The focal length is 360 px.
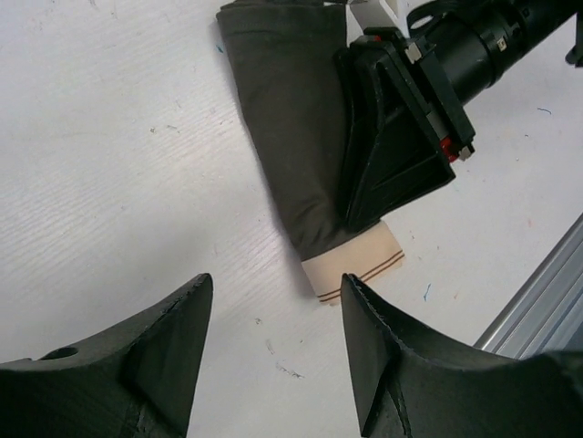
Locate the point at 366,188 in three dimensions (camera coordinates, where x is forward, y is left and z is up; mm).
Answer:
(234, -45, 22)

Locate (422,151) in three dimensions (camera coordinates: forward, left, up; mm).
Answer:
(219, -77, 44)

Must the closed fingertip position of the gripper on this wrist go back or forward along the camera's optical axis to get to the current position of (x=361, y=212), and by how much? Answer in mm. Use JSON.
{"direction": "forward", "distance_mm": 95}

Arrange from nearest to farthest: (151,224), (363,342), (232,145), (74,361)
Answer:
(74,361) < (363,342) < (151,224) < (232,145)

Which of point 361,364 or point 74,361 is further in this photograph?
point 361,364

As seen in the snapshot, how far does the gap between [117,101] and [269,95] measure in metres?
0.102

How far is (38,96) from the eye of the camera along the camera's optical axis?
212mm

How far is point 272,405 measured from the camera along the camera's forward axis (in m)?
0.269

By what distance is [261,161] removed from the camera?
267 millimetres

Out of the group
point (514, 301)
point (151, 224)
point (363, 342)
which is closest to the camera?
point (363, 342)

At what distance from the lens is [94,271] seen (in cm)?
22.3

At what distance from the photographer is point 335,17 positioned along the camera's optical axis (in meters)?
0.263

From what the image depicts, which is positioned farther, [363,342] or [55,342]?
[55,342]

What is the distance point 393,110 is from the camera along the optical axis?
0.682 feet

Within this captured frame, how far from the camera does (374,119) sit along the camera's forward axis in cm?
21.2

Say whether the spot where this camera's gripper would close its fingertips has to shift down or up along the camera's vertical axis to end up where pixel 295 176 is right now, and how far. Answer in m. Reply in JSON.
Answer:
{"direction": "up", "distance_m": 0.057}

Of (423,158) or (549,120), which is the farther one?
(549,120)

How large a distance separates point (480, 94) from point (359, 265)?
23.9 cm

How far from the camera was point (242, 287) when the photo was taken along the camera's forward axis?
26.1 centimetres

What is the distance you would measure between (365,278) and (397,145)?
9.8cm

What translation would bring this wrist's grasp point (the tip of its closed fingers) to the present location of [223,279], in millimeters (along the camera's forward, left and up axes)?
(107, 45, -17)

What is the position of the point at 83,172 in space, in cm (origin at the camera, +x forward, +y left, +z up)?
(22.1, 13.5, 3.1)

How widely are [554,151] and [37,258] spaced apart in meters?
0.506

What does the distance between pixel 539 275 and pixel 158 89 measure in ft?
1.391

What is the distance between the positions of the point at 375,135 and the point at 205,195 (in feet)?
0.403

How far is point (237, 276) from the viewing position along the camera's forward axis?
259 millimetres

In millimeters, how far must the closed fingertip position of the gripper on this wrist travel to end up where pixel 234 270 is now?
117
